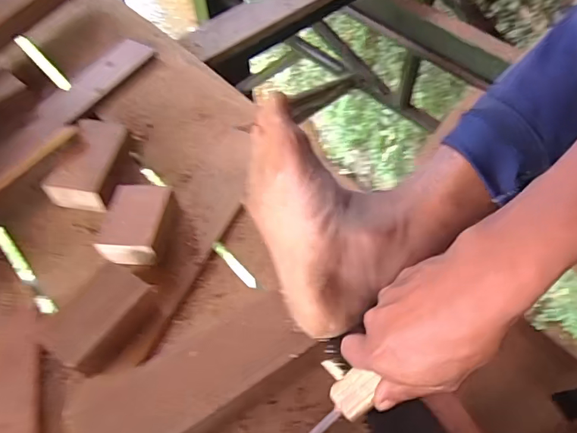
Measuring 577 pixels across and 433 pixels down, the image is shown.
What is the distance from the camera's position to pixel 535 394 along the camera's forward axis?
1.546 feet

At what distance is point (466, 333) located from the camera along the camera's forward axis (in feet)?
0.934

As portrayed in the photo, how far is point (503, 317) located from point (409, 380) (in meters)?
0.079

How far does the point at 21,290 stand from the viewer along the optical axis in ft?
1.799

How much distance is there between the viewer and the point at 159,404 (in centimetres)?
40.1

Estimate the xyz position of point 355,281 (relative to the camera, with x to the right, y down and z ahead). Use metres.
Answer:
(0.056, 0.055, 0.399)

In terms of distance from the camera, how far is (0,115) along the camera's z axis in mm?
674

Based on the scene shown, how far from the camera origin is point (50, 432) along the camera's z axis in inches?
18.02

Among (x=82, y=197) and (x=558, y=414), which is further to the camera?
(x=82, y=197)

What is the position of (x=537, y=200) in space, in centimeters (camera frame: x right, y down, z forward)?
(14.2, -0.9, 27.2)

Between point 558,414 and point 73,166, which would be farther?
point 73,166

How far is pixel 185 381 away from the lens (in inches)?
16.22

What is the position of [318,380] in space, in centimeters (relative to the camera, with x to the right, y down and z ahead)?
(3.1, 17.1, 49.5)

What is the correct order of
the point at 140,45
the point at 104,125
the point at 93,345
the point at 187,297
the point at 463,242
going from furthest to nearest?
the point at 140,45 → the point at 104,125 → the point at 187,297 → the point at 93,345 → the point at 463,242

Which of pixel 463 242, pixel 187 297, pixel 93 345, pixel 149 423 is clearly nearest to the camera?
pixel 463 242

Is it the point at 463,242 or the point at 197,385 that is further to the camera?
the point at 197,385

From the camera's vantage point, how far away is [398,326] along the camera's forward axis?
315mm

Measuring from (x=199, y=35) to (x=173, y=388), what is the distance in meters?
0.626

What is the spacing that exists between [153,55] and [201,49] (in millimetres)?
86

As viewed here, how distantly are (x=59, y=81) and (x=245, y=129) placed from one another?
32.1 centimetres

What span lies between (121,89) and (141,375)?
0.473 metres

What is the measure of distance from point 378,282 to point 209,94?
0.455m

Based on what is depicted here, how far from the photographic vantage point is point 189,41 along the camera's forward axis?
0.815m
